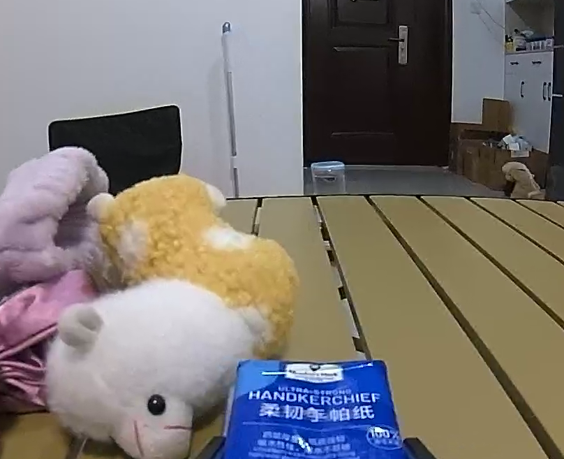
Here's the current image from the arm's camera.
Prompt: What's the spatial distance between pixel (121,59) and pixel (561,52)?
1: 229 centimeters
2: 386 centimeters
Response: 1

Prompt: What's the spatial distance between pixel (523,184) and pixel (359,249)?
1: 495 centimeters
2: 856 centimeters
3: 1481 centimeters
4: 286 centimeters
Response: 4

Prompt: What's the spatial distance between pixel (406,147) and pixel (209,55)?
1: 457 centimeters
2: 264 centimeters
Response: 2

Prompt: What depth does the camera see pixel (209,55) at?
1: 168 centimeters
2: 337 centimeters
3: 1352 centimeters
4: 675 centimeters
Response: 1

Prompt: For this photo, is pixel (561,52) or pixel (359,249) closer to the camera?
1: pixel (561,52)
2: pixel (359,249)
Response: 2

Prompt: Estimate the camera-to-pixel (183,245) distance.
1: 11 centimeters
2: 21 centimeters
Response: 2

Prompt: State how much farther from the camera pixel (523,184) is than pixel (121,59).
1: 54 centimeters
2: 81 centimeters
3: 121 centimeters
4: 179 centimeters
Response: 3

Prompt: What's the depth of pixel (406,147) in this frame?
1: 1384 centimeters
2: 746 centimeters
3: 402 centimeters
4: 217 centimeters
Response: 3

